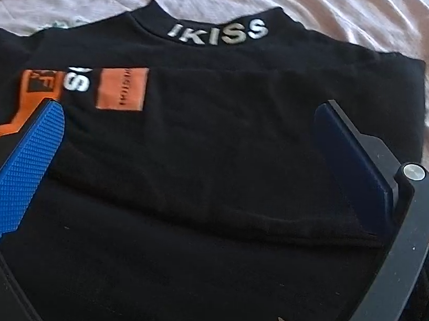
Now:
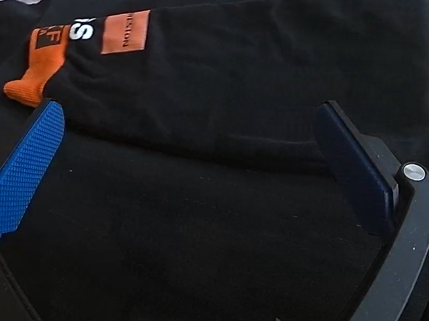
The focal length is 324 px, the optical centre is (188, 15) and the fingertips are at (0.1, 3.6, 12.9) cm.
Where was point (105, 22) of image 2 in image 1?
[101, 75]
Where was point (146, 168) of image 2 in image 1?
[141, 232]
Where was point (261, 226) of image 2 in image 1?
[251, 292]
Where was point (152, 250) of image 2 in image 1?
[147, 309]
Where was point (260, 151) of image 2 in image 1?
[252, 226]
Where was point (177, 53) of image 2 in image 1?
[173, 118]
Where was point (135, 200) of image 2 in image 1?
[130, 262]
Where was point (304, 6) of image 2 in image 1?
[302, 83]
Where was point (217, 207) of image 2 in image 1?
[210, 274]
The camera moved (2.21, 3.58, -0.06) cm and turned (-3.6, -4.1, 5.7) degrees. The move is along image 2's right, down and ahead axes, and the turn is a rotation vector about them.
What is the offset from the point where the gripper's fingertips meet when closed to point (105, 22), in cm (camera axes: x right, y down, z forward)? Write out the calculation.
Match in image 1: (101, 75)
Lens distortion: too large to triangulate
Depth by eye ≈ 28.8 cm
Right of the camera ≈ -7.6 cm
Down from the camera ≈ 0.6 cm
Offset = (right, down, depth) − fingertips = (-7.6, 0.6, 28.8) − (0.1, 3.6, 12.9) = (-7.7, -3.0, 15.9) cm
Between the fingers? no
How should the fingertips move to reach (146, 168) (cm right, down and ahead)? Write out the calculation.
Match in image 1: (141, 232)
Lens distortion: noticeable, but triangulation still works here
With the camera's turn undone = (141, 232) rotated by (3.6, 4.1, -5.7) degrees = (186, 205)
Shift in x = 186 − 146 = 40 px
Pixels from centre = 186 − 188 = -2 px
Depth = (focal length × move right − pixels from centre × move ahead) / shift = (324 × 2.21 − (-2) × (-0.06)) / 40 = (716.04 − 0.12) / 40 = 715.92 / 40 = 17.9 cm
Right of the camera ≈ -2.6 cm
Down from the camera ≈ 9.3 cm
Offset = (right, down, depth) − fingertips = (-2.6, 9.3, 17.9) − (0.1, 3.6, 12.9) = (-2.7, 5.7, 5.0) cm
Between the fingers? no
